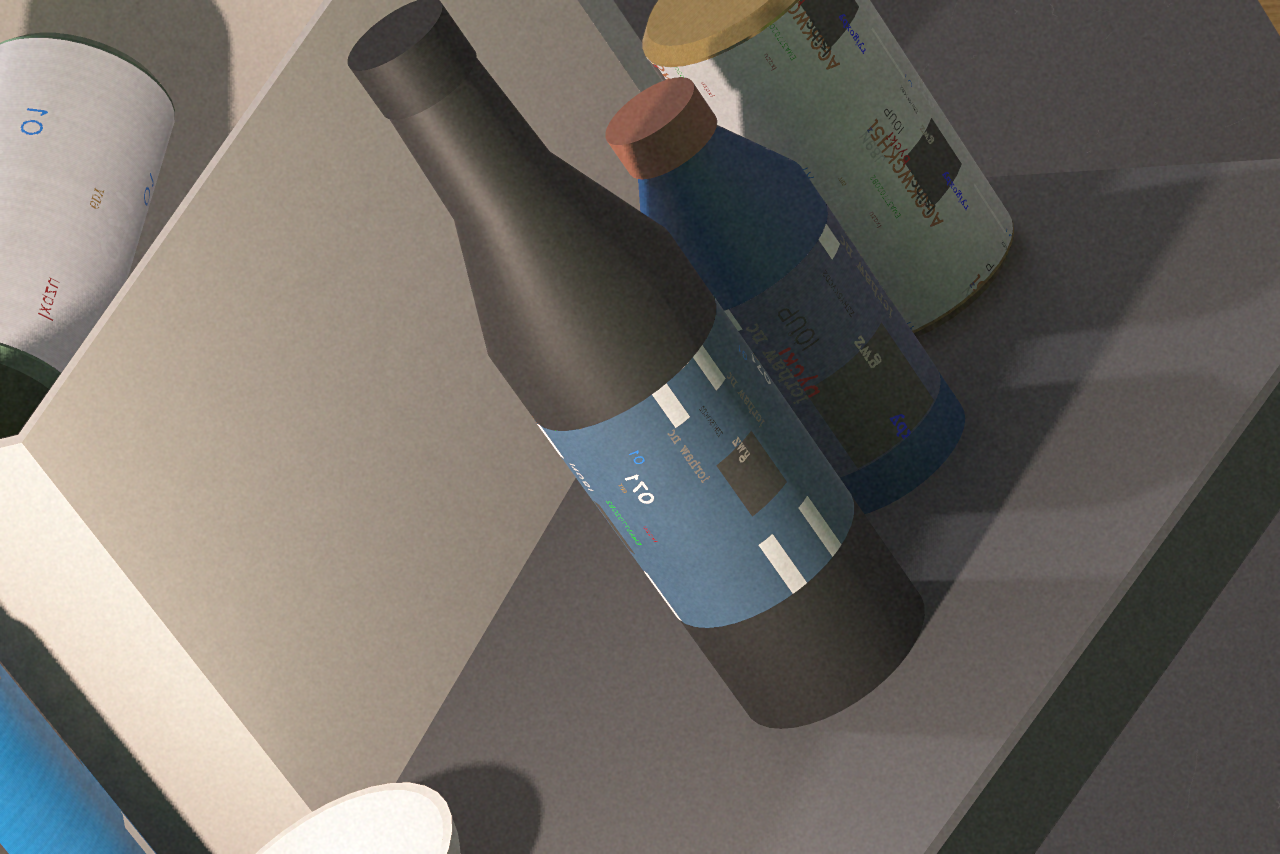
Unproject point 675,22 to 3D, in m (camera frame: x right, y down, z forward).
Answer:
(0.011, -0.122, 1.528)

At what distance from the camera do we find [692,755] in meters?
1.440

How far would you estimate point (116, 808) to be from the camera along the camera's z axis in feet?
4.850

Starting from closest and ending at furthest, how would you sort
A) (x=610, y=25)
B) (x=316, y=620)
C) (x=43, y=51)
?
1. (x=316, y=620)
2. (x=43, y=51)
3. (x=610, y=25)

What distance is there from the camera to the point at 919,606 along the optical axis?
4.688 ft

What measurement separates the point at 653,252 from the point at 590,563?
0.219 m

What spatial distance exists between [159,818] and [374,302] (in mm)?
171

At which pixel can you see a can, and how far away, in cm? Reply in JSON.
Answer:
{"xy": [848, 136], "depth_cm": 152.0}

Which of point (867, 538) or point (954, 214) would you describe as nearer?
point (867, 538)

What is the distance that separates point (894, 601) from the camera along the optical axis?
141.7cm

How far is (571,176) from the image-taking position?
135.9cm

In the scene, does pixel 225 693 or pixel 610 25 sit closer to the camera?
pixel 225 693

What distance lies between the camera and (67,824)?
144.8 centimetres

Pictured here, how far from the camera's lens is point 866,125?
1522 millimetres

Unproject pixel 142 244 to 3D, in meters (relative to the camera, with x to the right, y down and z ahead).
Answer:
(-0.179, -0.066, 1.817)

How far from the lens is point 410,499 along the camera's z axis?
5.083ft

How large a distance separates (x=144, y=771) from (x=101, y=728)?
1.9 cm

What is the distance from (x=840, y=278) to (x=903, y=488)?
68 millimetres
